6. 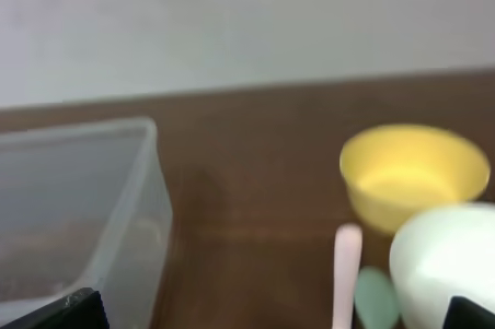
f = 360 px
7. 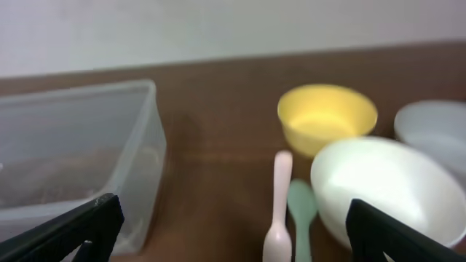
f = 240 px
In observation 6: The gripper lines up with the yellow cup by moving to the right.
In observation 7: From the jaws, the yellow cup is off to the right as seen in the photo.
